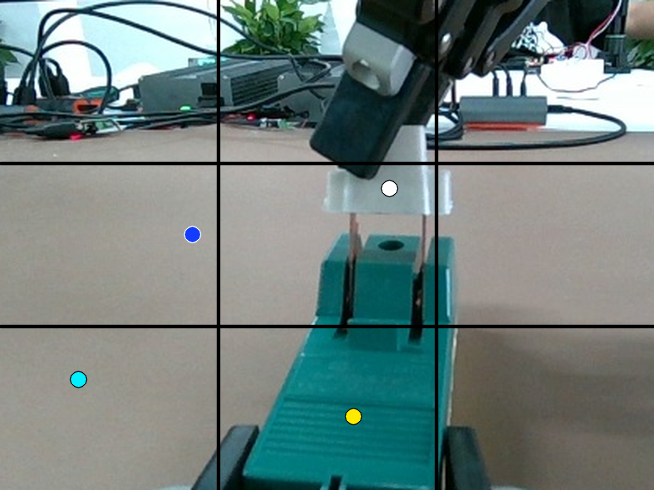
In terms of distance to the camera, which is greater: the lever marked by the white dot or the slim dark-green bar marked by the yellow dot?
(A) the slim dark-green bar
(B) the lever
B
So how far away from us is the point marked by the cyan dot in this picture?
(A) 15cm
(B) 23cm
B
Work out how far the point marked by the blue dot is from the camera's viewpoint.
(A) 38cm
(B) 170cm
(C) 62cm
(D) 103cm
A
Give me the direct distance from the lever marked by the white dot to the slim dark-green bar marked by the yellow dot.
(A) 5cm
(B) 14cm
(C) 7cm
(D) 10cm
C
